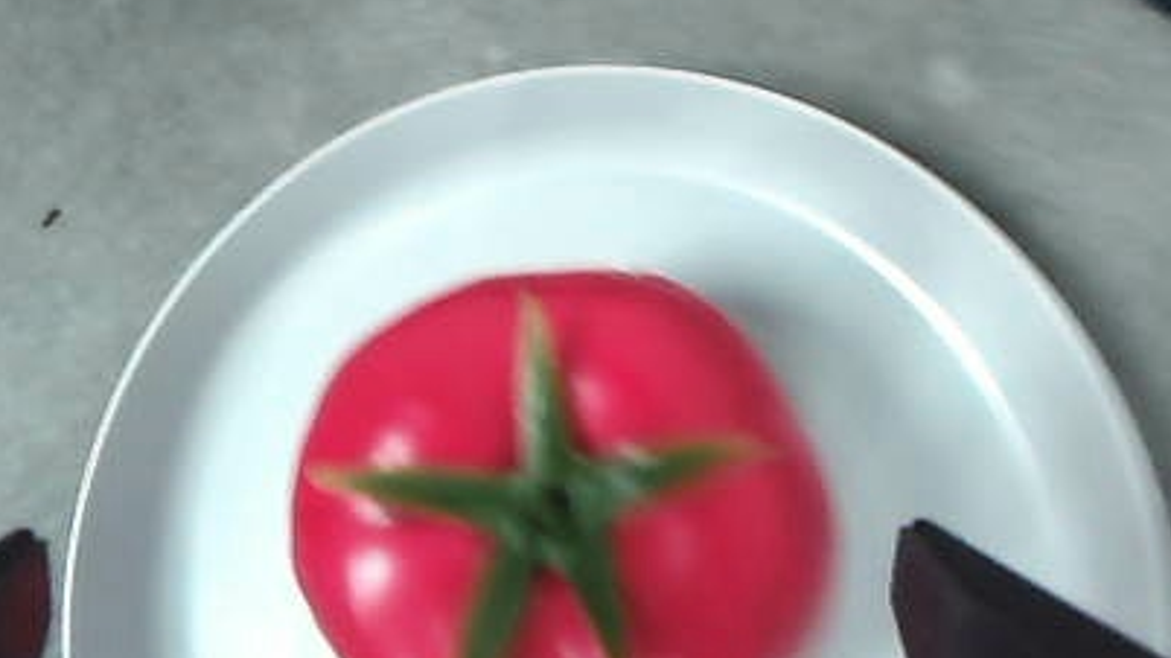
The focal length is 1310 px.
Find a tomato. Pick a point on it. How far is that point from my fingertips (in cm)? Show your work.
Where the fingertips would meet: pixel (482, 567), depth ~ 12.3 cm
Tomato: pixel (560, 516), depth ~ 17.0 cm
Ahead = object depth - fingertip depth = 17.0 - 12.3 = 4.7 cm
Right of the fingertips ~ 1.0 cm
Down from the fingertips ~ 0.5 cm
Straight-line distance = sqrt(ahead**2 + right**2 + down**2) = sqrt(4.7**2 + 1.0**2 + 0.5**2) = 4.8 cm
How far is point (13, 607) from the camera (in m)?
0.114
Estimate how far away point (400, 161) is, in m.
0.255
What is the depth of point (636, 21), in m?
0.263
